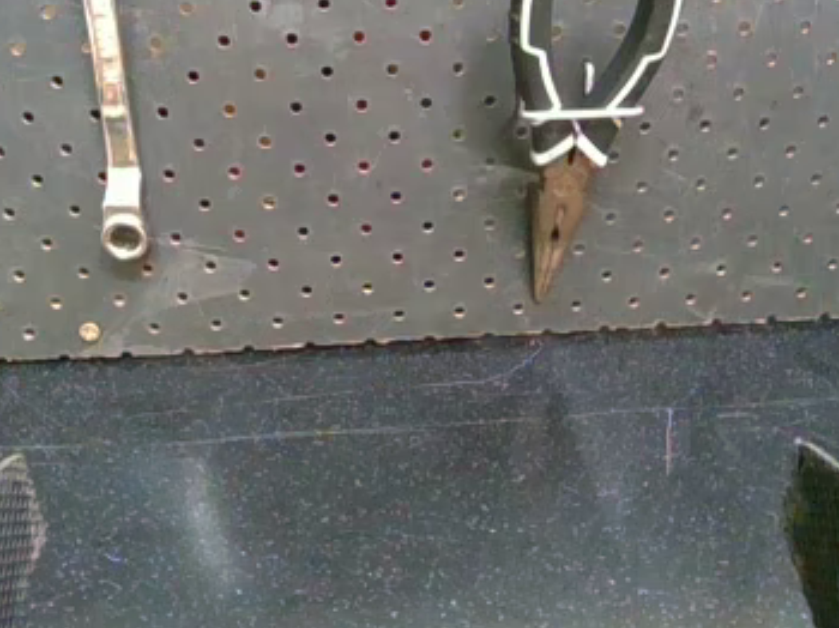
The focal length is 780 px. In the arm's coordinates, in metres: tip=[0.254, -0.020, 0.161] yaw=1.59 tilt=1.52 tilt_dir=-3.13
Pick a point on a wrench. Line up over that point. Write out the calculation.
Wrench: at (99, 15)
Spot straight below the gripper: below the image
Error right in the image ≈ -0.120 m
Error up in the image ≈ 0.208 m
Image right, in the arm's axes = (cos(yaw), sin(yaw)) = (cos(1.59), sin(1.59)) = (-0.019, 1.000)
Image up, in the arm's axes = (-sin(yaw), cos(yaw)) = (-1.000, -0.019)
Move = error right × image right + error up × image up = -0.120 × (-0.019, 1.000) + 0.208 × (-1.000, -0.019) = (-0.206, -0.124) m
Target = tip + move = (0.254, -0.020) + (-0.206, -0.124) = (0.048, -0.144) m
Length of the move = √((-0.206)² + (-0.124)²) = 0.240 m
Lined up before the move (within 0.02 m)? 0.240 ≥ 0.02, so no
